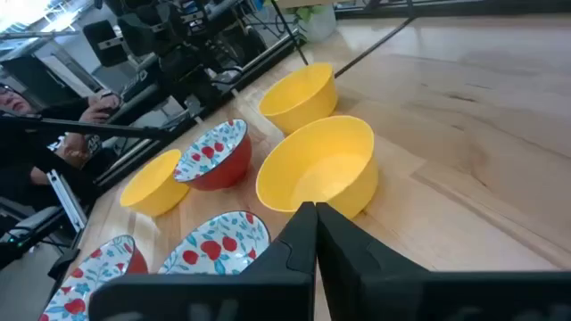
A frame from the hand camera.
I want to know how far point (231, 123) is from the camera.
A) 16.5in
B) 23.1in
A) 16.5in
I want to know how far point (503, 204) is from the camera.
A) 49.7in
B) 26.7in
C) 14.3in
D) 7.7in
D) 7.7in
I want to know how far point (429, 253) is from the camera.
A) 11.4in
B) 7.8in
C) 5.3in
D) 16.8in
B) 7.8in
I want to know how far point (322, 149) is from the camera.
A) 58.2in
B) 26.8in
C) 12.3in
C) 12.3in
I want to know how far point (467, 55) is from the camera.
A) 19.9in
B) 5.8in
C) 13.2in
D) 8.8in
C) 13.2in
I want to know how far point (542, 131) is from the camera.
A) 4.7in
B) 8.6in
B) 8.6in
